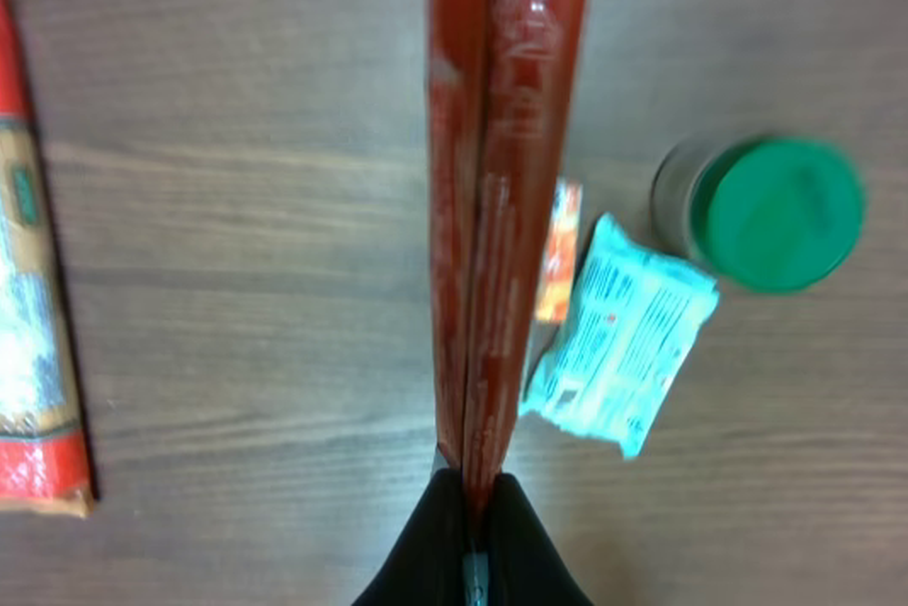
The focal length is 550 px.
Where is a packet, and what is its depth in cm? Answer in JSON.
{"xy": [645, 300], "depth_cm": 30.0}
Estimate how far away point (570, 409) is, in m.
0.328
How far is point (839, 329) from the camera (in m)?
0.331
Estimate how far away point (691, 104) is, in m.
0.295
